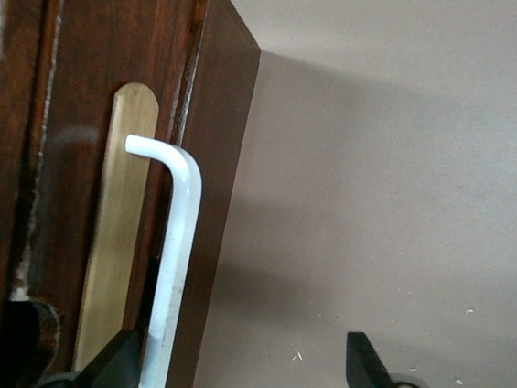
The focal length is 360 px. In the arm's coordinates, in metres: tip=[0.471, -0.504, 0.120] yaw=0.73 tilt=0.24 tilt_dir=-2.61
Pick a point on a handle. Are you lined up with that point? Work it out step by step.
Handle: pixel (172, 267)
Where the gripper would land: (288, 285)
Offset right in the picture ≈ -0.019 m
Offset up in the picture ≈ 0.044 m
Picture right, in the arm's axes = (cos(yaw), sin(yaw)) = (cos(0.73), sin(0.73)) = (0.745, 0.667)
Picture up, in the arm's axes = (-sin(yaw), cos(yaw)) = (-0.667, 0.745)
Move = offset right × picture right + offset up × picture up = -0.019 × (0.745, 0.667) + 0.044 × (-0.667, 0.745) = (-0.044, 0.020) m
New position = tip + move = (0.471, -0.504) + (-0.044, 0.020) = (0.427, -0.484) m
Length of the move = √((-0.044)² + 0.020²) = 0.048 m
Lined up (within 0.02 m)? 0.048 ≥ 0.02, so no
